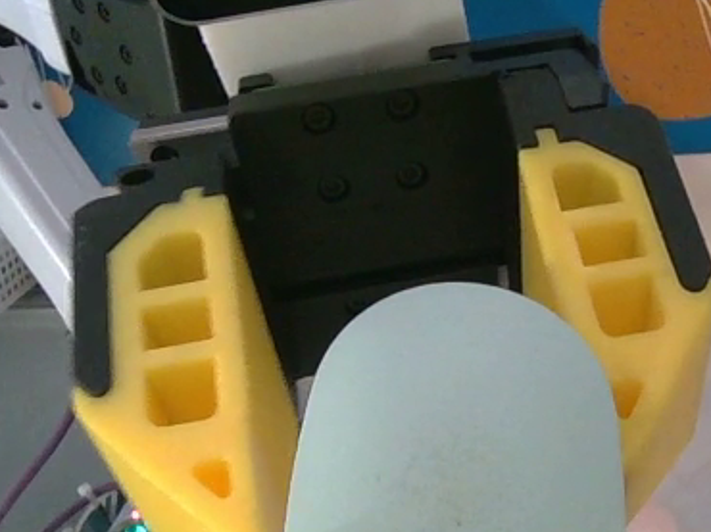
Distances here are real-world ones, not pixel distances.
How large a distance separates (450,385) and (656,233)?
0.049 m

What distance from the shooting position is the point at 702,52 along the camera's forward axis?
594mm

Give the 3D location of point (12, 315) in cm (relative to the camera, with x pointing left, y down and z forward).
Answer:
(36.5, 5.6, 85.1)

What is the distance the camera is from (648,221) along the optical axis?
0.386ft

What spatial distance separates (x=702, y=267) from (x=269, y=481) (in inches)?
2.83

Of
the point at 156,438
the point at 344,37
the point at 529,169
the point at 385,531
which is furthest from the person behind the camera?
the point at 344,37

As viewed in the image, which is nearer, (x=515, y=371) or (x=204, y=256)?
(x=515, y=371)

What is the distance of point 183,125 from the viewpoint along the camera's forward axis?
16.2cm

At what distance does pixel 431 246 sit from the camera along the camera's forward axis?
16.2cm

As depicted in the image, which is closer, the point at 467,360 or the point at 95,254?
the point at 467,360

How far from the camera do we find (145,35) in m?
0.242

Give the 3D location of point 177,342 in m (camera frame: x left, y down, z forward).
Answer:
(0.028, 0.012, 0.121)

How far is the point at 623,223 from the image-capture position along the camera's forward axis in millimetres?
118

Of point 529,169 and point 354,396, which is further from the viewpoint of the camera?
point 529,169

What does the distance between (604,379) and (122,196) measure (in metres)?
0.089

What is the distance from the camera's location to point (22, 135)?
16.62 inches

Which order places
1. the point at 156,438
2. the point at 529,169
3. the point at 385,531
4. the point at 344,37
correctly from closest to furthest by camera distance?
the point at 385,531 → the point at 156,438 → the point at 529,169 → the point at 344,37

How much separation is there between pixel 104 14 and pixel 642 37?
0.474 metres

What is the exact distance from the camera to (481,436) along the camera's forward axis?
0.280ft

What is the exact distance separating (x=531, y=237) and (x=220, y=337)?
5.3 cm

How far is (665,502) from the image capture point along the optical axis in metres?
0.461

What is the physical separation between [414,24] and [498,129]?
1.10 inches

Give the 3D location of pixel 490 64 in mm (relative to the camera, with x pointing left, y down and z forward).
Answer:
(-27, -40, 151)
